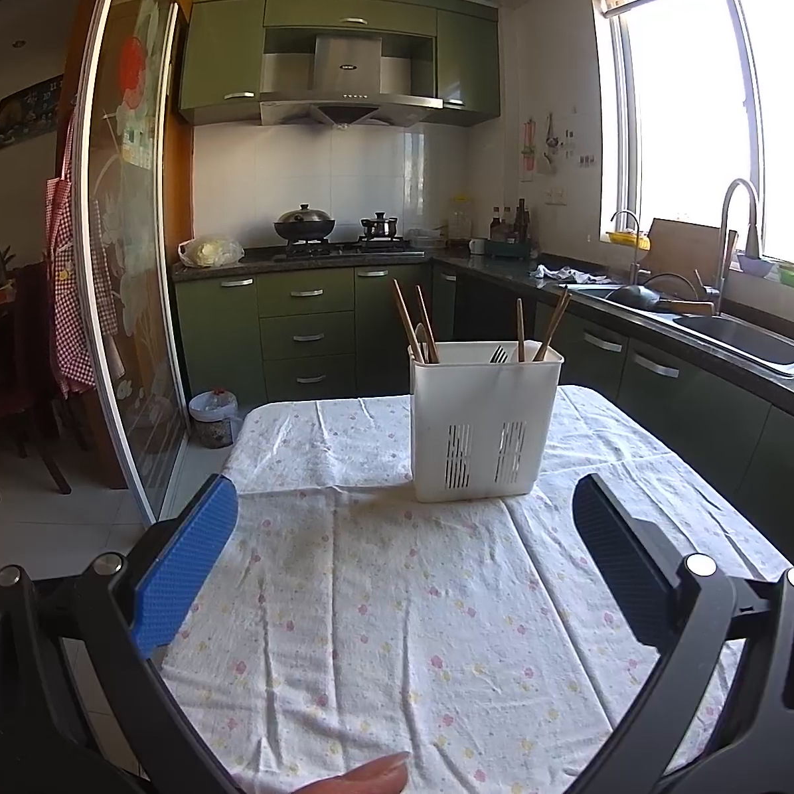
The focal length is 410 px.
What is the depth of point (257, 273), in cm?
179.5
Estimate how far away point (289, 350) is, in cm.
198.4
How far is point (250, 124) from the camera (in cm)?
198.0
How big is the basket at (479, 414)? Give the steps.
Actual span ≈ 16.5 cm
Edges: (486, 342), (486, 496)
Apparent span = 496 − 342 = 154 px
